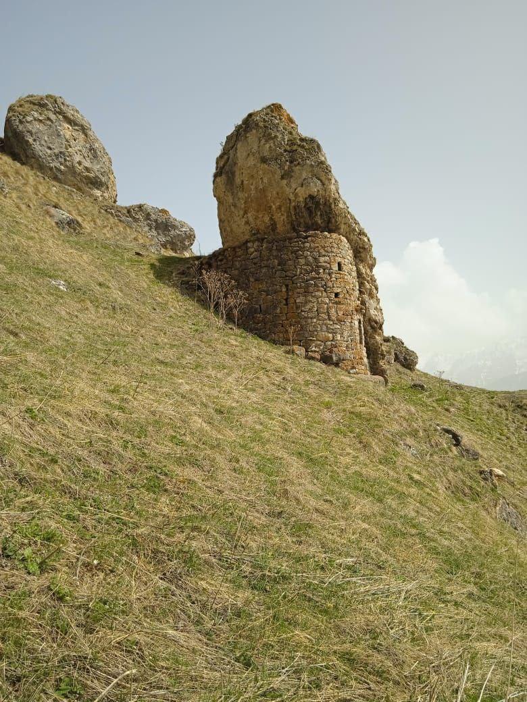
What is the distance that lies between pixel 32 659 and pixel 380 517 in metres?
4.02

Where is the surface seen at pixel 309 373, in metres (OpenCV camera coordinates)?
(0.91, 0.44, 9.52)

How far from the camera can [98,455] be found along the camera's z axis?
420 centimetres

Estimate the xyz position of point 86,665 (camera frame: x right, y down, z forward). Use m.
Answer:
(-0.87, 1.55, 2.38)

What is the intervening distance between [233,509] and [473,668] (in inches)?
81.8

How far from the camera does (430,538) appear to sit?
5.55 m

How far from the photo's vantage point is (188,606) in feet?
10.0

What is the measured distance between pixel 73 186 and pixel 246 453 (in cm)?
1579

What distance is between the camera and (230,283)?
1150 centimetres

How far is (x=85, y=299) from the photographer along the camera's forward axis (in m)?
9.08

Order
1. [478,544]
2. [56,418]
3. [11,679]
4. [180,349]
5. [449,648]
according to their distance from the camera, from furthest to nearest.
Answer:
1. [180,349]
2. [478,544]
3. [56,418]
4. [449,648]
5. [11,679]

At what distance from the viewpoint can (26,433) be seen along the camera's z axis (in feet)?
13.2

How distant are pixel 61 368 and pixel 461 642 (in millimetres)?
4734

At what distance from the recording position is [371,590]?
3797 mm

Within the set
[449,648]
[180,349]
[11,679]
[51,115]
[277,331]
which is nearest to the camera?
[11,679]

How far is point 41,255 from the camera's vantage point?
1030 centimetres

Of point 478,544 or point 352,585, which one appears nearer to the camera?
point 352,585

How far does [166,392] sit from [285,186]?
6.71 m

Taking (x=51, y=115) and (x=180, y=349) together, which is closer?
(x=180, y=349)

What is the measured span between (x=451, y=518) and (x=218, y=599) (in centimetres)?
440

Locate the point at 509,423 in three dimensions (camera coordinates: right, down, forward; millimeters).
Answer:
(6856, 2028, 13570)

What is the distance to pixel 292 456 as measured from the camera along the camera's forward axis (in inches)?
237

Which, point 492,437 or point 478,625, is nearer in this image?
point 478,625
